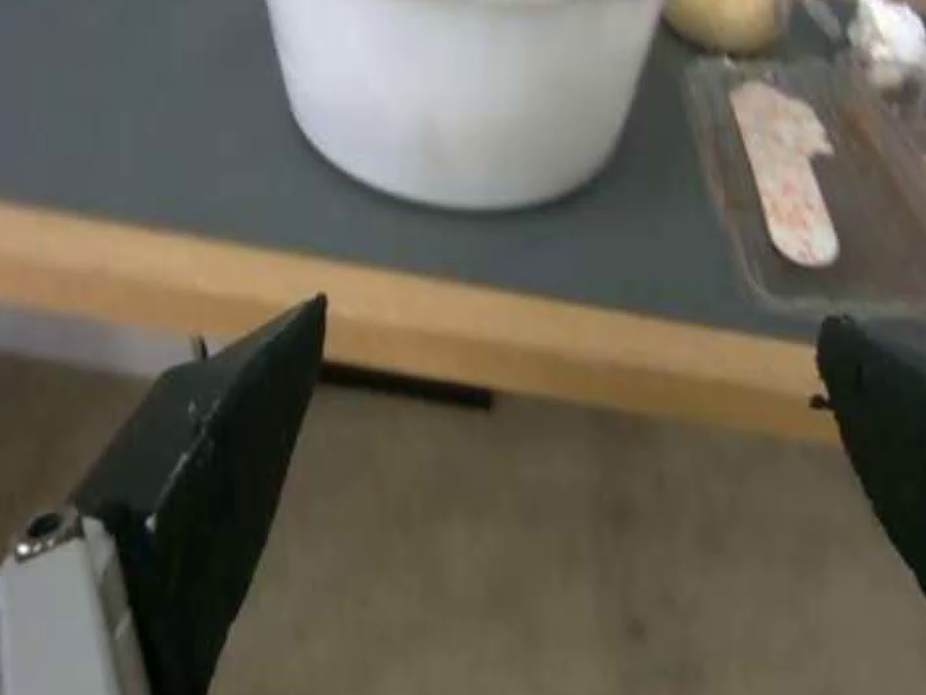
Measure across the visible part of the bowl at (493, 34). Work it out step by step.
Real span ≈ 17.7 cm
Endpoints: (272, 34), (653, 34)
Span in the image = 653 − 272 = 381 px
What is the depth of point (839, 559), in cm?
119.4
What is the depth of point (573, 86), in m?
0.279
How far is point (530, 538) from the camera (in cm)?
113.1
